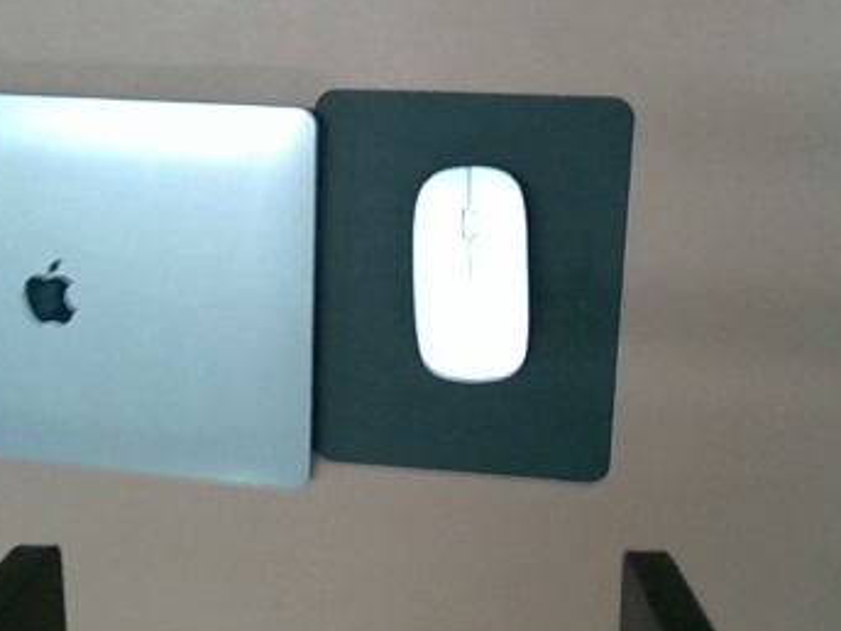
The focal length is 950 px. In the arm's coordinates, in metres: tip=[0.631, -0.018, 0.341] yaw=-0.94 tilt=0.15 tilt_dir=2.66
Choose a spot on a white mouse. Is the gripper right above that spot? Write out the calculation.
White mouse: at (473, 228)
Going straight down, the gripper lands at: (468, 263)
Offset right in the image ≈ 0.004 m
Offset up in the image ≈ 0.018 m
Image right, in the arm's axes = (cos(yaw), sin(yaw)) = (cos(-0.94), sin(-0.94)) = (0.590, -0.808)
Image up, in the arm's axes = (-sin(yaw), cos(yaw)) = (0.808, 0.590)
Move = offset right × image right + offset up × image up = 0.004 × (0.590, -0.808) + 0.018 × (0.808, 0.590) = (0.017, 0.007) m
New position = tip + move = (0.631, -0.018) + (0.017, 0.007) = (0.648, -0.011) m
Distance to move = √(0.017² + 0.007²) = 0.018 m
Lined up (within 0.02 m)? 0.018 < 0.02, so yes
